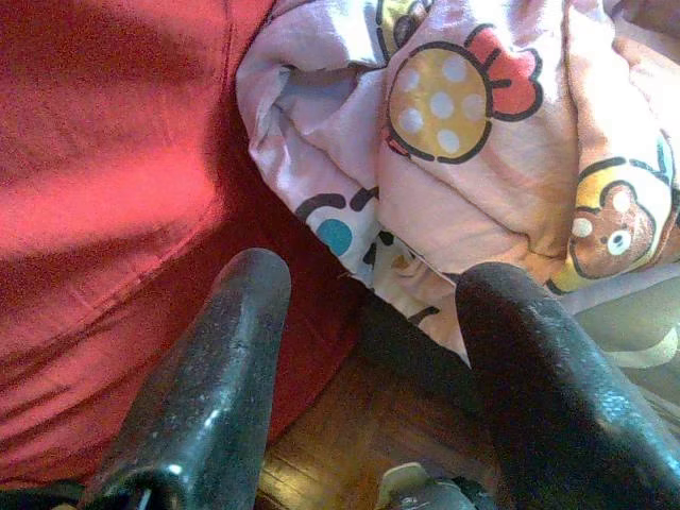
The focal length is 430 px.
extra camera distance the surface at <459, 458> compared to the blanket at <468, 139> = 37 cm
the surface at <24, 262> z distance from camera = 17 cm
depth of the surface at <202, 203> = 27 cm
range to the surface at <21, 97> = 13 cm
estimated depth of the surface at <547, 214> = 23 cm
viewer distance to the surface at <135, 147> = 20 cm
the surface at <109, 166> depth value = 19 cm
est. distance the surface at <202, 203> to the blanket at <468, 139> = 17 cm
